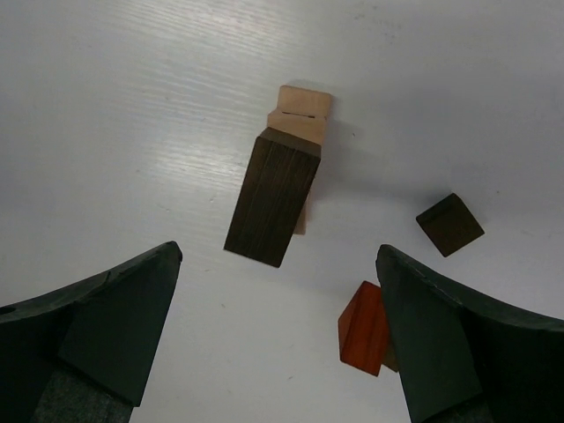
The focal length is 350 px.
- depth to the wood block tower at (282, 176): 15.4cm
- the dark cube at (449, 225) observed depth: 21.8cm
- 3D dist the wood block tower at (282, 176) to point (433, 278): 7.7cm
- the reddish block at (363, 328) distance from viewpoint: 24.2cm
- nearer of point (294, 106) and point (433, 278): point (433, 278)
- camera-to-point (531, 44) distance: 19.1cm
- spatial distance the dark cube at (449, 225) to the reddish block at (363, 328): 9.2cm
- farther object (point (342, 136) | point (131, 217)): point (131, 217)
